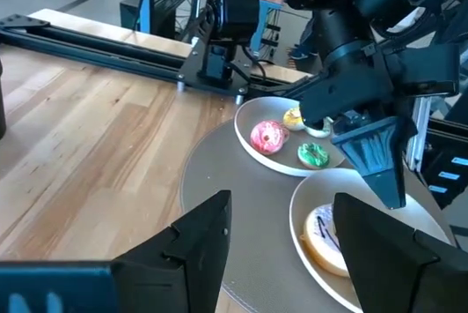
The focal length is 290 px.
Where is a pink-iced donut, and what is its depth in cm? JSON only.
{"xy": [270, 133], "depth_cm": 44.4}
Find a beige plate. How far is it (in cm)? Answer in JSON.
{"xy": [266, 108], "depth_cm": 52.8}
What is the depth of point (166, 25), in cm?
170.1
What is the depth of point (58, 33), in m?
0.55
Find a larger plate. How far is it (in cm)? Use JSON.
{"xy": [332, 181], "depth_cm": 40.1}
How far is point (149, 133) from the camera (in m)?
0.42
